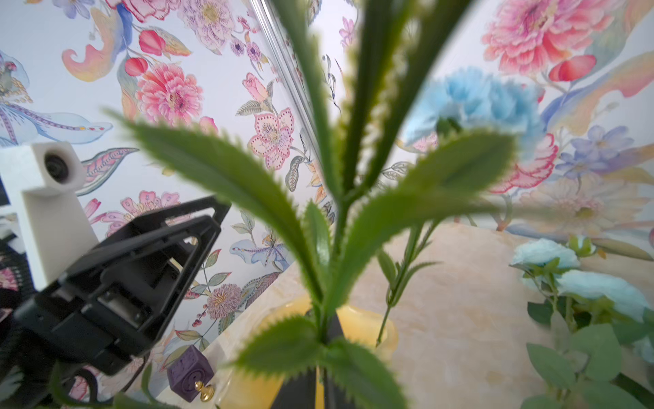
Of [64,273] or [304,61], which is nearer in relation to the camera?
[304,61]

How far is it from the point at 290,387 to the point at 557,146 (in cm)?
46.3

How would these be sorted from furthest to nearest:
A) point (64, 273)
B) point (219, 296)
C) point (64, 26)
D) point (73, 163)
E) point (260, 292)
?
point (260, 292) → point (219, 296) → point (64, 26) → point (73, 163) → point (64, 273)

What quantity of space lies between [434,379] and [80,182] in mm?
441

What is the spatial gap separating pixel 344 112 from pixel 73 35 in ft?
2.007

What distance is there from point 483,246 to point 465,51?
33.0 centimetres

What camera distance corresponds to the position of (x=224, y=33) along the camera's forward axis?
0.549 metres

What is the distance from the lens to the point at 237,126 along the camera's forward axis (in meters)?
0.585

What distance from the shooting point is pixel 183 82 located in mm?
508

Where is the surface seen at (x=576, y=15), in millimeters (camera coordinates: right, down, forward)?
(296, -193, 262)

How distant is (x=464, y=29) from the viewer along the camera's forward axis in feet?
1.098

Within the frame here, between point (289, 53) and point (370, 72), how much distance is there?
66.9 centimetres

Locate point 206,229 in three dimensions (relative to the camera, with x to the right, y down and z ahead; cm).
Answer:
(-7.5, 2.1, 15.2)

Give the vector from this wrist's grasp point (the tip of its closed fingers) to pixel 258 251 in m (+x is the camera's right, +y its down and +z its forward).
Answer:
(-0.173, 0.094, 0.553)

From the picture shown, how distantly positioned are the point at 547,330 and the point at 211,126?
699 mm

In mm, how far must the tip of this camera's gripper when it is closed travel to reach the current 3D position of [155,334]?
119

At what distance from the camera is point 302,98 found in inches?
25.88

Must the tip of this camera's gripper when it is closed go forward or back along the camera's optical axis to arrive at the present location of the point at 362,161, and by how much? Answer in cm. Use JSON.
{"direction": "back", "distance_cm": 3.5}

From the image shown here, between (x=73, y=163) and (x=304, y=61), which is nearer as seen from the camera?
(x=304, y=61)

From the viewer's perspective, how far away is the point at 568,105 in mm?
305

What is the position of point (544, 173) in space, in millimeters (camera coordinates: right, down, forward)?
(358, -32, 362)

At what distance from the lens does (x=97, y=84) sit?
0.426 metres

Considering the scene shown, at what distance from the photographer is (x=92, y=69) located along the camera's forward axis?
420 millimetres

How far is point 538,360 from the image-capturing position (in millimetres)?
261

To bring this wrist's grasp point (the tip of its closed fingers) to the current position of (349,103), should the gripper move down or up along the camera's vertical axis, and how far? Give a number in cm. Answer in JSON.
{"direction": "up", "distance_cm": 7.1}

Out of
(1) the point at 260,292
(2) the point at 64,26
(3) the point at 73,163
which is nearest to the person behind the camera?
(3) the point at 73,163

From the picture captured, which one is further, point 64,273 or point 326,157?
point 64,273
